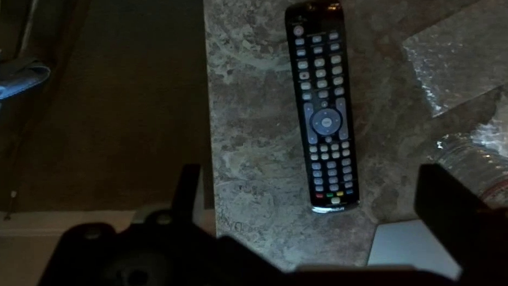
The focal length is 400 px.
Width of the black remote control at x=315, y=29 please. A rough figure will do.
5 centimetres.
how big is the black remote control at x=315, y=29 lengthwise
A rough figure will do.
20 centimetres.
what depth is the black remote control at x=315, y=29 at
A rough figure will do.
32 centimetres.
